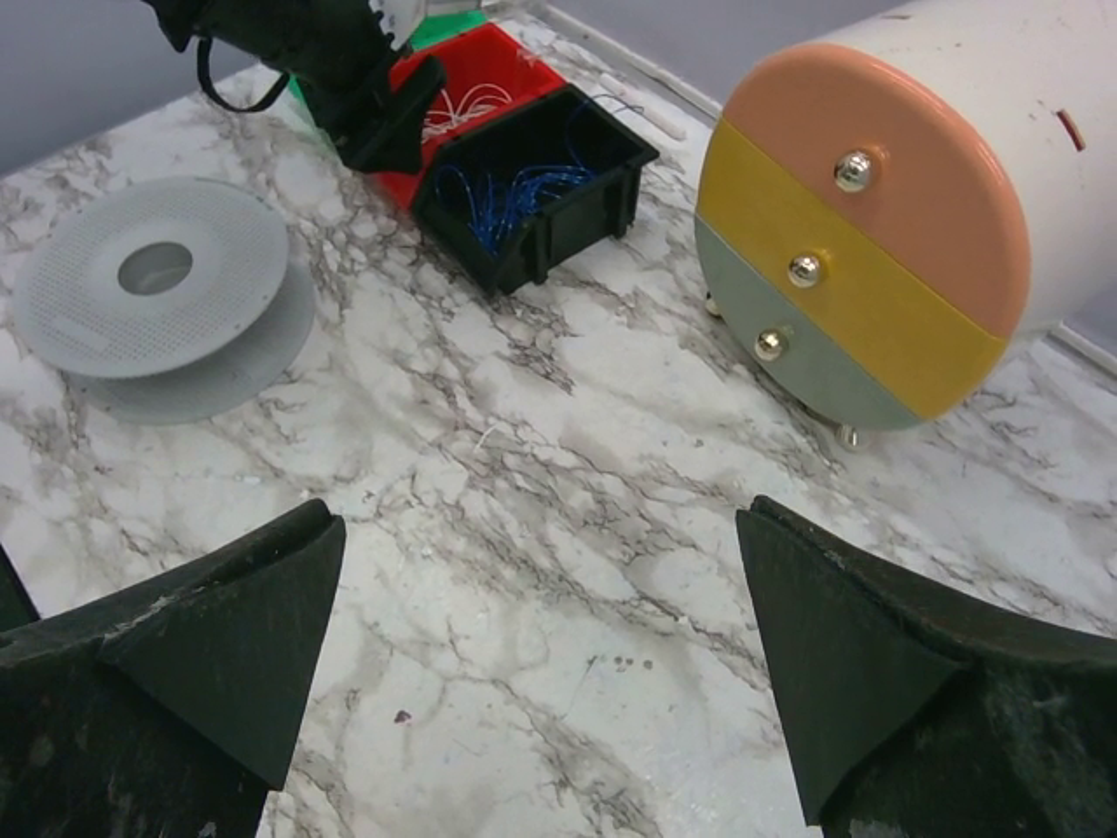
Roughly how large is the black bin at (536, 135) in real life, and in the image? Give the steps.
Real size: about 18.6 cm
Edges: (440, 244), (632, 133)
Size in the image = sqrt((632 - 440)^2 + (244 - 133)^2) = 222 px
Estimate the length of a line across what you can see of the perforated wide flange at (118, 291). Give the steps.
Real size: about 19.7 cm
Edges: (18, 330), (285, 227)
Size in the image = sqrt((285 - 18)^2 + (330 - 227)^2) = 286 px
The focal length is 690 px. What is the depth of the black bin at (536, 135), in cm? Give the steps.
Distance from the camera = focal length * real size / size in the image = 690 * 18.6 / 222 = 57.8 cm
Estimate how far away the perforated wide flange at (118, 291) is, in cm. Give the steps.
Distance from the camera = focal length * real size / size in the image = 690 * 19.7 / 286 = 47.5 cm
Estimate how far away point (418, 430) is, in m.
0.517
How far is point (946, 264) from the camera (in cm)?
34.8
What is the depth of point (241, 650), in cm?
10.4
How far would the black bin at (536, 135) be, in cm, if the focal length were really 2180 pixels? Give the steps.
Distance from the camera = focal length * real size / size in the image = 2180 * 18.6 / 222 = 182.6 cm
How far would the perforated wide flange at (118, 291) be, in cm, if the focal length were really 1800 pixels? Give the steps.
Distance from the camera = focal length * real size / size in the image = 1800 * 19.7 / 286 = 124.0 cm
